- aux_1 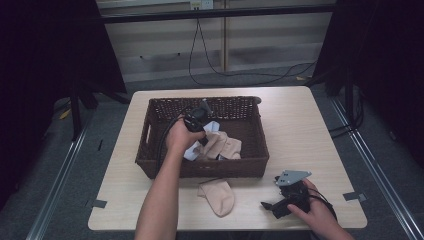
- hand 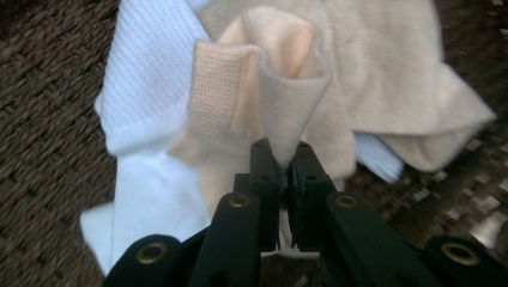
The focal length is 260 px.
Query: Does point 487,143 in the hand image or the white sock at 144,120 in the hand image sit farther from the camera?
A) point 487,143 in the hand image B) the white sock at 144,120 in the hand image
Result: A)
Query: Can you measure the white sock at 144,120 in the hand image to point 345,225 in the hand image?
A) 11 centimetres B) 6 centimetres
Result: A)
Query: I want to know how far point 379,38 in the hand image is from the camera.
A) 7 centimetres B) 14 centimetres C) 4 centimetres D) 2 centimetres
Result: B)
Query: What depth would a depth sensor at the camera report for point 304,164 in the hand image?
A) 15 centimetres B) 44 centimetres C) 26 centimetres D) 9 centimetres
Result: D)
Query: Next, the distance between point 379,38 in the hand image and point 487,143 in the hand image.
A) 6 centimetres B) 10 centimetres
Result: B)
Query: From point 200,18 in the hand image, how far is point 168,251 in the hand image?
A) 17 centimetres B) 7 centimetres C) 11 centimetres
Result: C)
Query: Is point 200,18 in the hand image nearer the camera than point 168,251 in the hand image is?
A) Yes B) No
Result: B)
